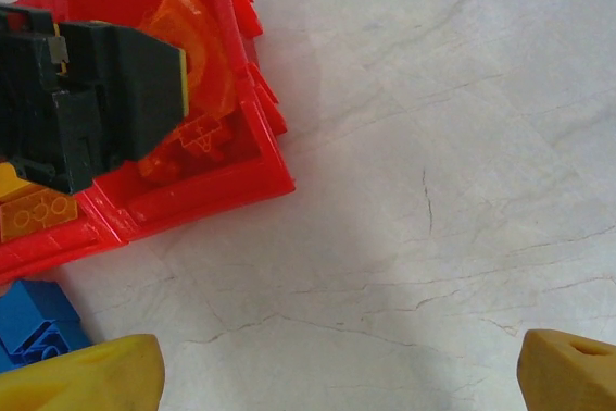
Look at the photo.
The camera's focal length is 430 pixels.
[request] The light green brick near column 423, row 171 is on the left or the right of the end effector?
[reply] I can't answer that: there isn't a light green brick in the photo.
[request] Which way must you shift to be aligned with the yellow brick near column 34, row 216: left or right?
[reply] Going by the photo, left.
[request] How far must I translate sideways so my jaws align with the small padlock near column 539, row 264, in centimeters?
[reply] I can't answer that: there isn't a small padlock in the photo.
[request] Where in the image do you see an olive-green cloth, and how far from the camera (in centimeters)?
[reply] I can't answer that: there isn't an olive-green cloth in the photo.
